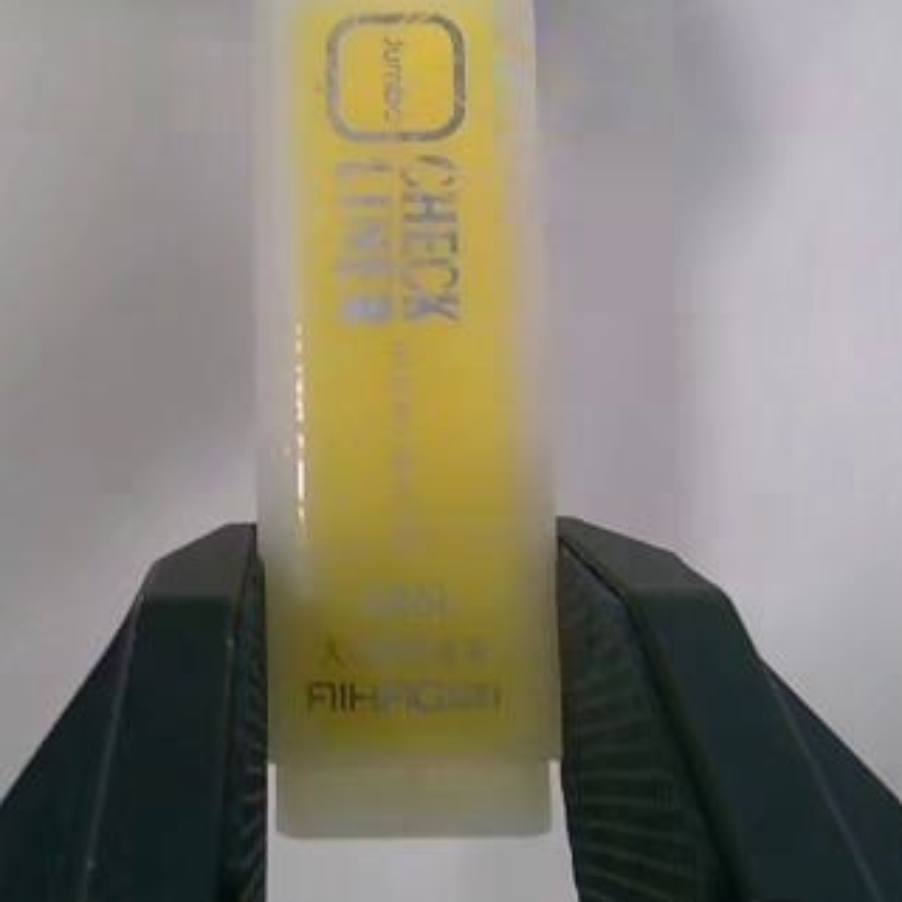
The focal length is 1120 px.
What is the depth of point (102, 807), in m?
0.064
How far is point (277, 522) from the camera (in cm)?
9.0
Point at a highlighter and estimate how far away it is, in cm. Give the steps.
Location: (398, 311)
Edge pixels: (258, 309), (540, 299)
Size in pixels = sqrt((540 - 258)^2 + (309 - 299)^2) = 282 px
Physical size ≈ 2.3 cm
Distance = focal length * physical size / size in pixels = 1120 * 2.3 / 282 = 9.1 cm
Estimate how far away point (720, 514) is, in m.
0.189
